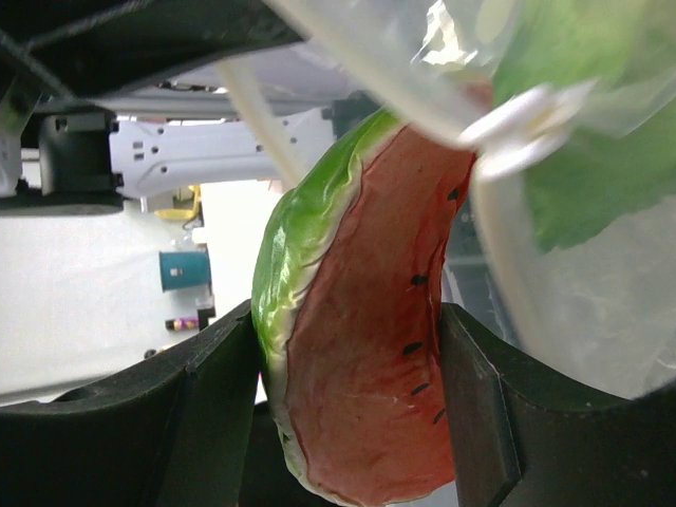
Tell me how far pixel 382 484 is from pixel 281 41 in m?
0.135

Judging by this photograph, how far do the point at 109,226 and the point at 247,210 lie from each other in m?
0.799

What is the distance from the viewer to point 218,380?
98mm

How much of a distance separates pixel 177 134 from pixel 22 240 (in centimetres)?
273.9

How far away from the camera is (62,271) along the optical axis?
8.754 ft

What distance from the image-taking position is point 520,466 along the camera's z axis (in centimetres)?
6.4

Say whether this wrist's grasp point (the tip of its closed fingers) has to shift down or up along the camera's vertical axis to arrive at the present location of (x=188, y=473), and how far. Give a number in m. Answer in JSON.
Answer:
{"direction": "down", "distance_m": 0.021}

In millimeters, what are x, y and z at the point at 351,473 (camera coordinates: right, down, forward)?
(4, 63, 131)

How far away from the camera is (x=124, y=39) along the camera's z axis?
143 mm

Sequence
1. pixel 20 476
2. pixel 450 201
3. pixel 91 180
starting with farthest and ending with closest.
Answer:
1. pixel 91 180
2. pixel 450 201
3. pixel 20 476

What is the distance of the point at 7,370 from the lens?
8.338 feet

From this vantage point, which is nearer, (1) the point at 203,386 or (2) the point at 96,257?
(1) the point at 203,386

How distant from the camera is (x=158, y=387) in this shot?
7.8 centimetres

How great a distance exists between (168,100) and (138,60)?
1.909 ft

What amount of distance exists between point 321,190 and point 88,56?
0.309 feet

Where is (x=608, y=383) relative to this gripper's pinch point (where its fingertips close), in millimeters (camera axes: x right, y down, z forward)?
(191, 77, 168)

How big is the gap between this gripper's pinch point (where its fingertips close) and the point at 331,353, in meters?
0.032

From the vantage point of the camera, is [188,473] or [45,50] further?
[45,50]

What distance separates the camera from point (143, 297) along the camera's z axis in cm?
273.5

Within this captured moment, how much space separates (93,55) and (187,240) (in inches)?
112.16

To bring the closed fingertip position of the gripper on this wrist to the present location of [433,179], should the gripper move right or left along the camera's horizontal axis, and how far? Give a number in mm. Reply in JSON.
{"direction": "right", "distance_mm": 19}

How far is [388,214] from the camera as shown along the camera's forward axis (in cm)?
11.5

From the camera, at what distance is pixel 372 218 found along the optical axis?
0.113 meters

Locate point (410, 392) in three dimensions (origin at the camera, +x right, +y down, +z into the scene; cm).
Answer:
(2.1, 4.0, 13.1)

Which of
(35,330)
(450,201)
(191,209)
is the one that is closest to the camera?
(450,201)

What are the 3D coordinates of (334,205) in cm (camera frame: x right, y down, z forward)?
(-0.1, -1.1, 10.8)
